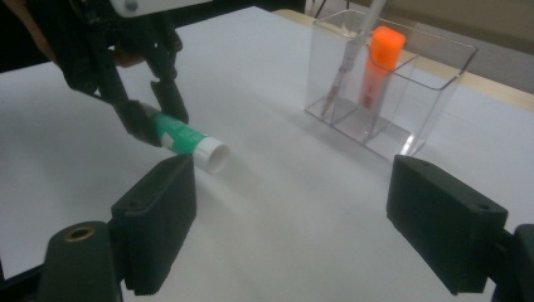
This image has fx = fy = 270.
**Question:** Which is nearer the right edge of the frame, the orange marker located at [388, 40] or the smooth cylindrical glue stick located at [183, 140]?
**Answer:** the orange marker

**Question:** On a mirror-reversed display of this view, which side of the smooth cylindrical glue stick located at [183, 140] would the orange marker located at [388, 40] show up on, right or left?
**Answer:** left

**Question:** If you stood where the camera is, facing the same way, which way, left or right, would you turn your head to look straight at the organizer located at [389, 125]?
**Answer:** right

